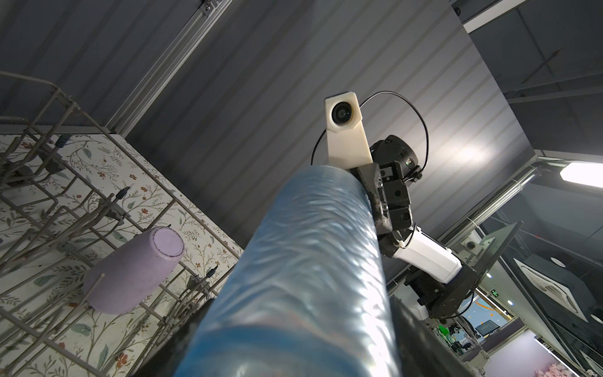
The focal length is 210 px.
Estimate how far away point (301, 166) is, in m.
0.697
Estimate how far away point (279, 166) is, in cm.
69.5
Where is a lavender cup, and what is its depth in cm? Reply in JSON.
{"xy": [130, 271], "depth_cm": 26.6}
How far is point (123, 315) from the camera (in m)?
0.325
